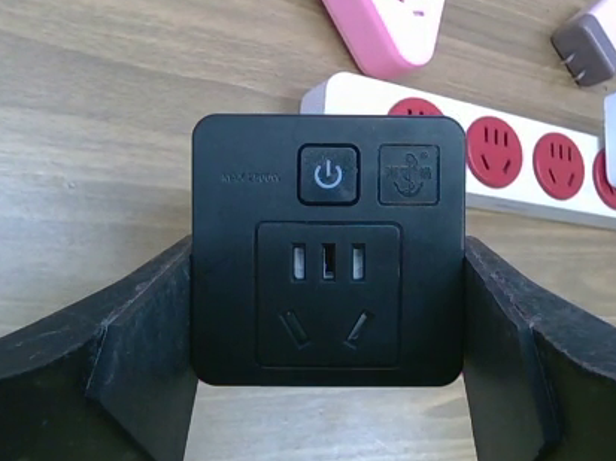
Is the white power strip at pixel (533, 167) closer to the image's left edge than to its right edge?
No.
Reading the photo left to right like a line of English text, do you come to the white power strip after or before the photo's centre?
After.
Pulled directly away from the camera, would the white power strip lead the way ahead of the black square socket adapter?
Yes.
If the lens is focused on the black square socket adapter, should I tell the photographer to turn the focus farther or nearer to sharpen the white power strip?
Farther.
